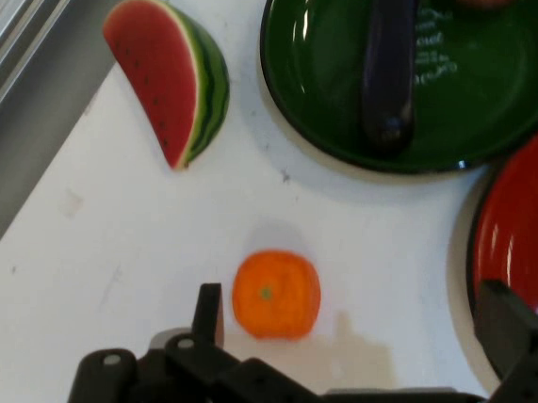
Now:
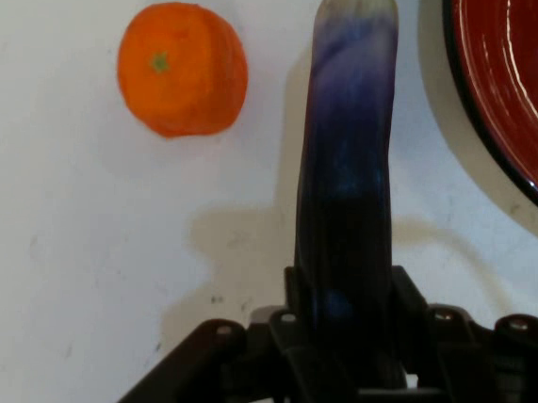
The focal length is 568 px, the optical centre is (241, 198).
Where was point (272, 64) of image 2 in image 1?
[338, 290]
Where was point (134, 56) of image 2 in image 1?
[247, 287]
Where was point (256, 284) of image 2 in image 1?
out of view
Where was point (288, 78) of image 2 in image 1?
[350, 301]
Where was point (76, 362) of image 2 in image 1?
out of view
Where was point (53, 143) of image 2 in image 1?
[166, 333]
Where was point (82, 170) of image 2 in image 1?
hidden
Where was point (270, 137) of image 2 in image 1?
[335, 345]
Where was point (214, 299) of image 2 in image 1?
out of view
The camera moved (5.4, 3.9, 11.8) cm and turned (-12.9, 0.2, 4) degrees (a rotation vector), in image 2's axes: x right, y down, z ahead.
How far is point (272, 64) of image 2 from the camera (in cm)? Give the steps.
In image 1: (338, 290)
Lens distortion: small
Corrected for the turn = (338, 290) rotated by (12.9, -0.2, -4) degrees = (337, 155)
Disparity in y = 155 - 64 = 91 px
Pixels from centre = 155 - 198 = -43 px
Depth = (focal length · move down - pixels from centre · move ahead) / disparity = (568 · 3.9 - (-43) · 11.8) / 91 = (2215.2 - (-507.4)) / 91 = 2722.6 / 91 = 29.9 cm
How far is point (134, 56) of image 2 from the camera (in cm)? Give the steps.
In image 1: (247, 287)
Lens distortion: small
Corrected for the turn = (247, 287) rotated by (12.9, -0.2, -4) degrees = (247, 158)
Disparity in x = 247 - 134 = 113 px
Pixels from centre = 247 - 241 = 6 px
Depth = (focal length · move right - pixels from centre · move ahead) / disparity = (568 · 5.4 - 6 · 11.8) / 113 = (3067.2 - 70.8) / 113 = 2996.4 / 113 = 26.5 cm
